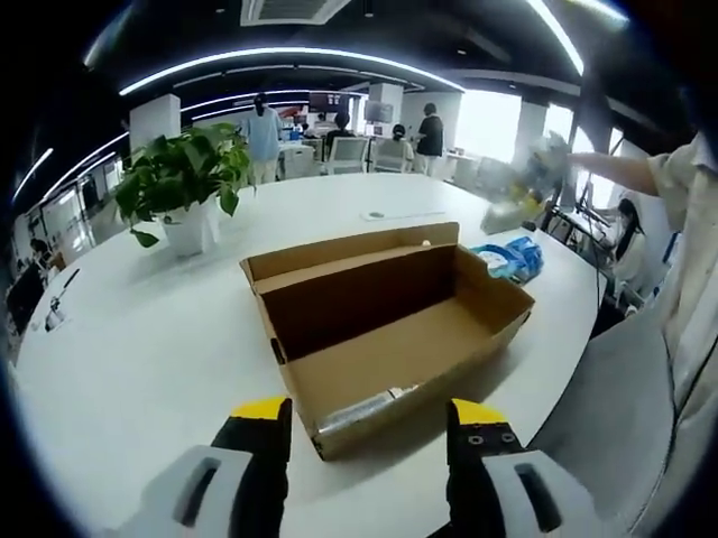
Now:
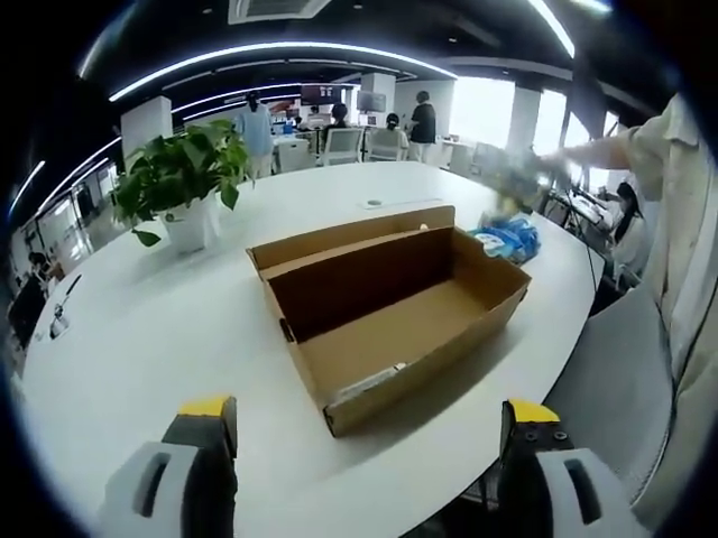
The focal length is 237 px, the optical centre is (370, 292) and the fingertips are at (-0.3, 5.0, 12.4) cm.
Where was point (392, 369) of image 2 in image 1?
[387, 394]
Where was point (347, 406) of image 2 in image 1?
[336, 435]
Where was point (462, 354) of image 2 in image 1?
[461, 379]
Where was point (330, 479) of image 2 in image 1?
[318, 502]
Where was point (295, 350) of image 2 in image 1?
[285, 371]
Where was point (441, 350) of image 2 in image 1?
[439, 378]
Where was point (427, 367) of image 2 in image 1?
[424, 393]
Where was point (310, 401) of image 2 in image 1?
[300, 422]
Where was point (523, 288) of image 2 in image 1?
[526, 311]
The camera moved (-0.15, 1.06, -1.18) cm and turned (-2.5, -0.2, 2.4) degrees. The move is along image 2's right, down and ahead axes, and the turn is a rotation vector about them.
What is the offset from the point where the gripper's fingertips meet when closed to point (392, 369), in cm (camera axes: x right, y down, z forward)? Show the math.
Match in image 1: (387, 394)
Lens distortion: too large to triangulate
Depth by eye ~ 23.1 cm
Right of the camera ~ 2.2 cm
Down from the camera ~ 7.7 cm
From the fingertips = (right, down, depth) - fingertips = (2.2, 7.7, 23.1) - (-0.3, 5.0, 12.4) = (2.5, 2.7, 10.7) cm
Between the fingers? no
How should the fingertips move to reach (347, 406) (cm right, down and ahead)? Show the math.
Match in image 1: (336, 435)
Lens distortion: too large to triangulate
Depth by eye ~ 15.8 cm
Right of the camera ~ -1.7 cm
Down from the camera ~ 8.3 cm
From the fingertips = (right, down, depth) - fingertips = (-1.7, 8.3, 15.8) - (-0.3, 5.0, 12.4) = (-1.4, 3.3, 3.4) cm
Between the fingers? no
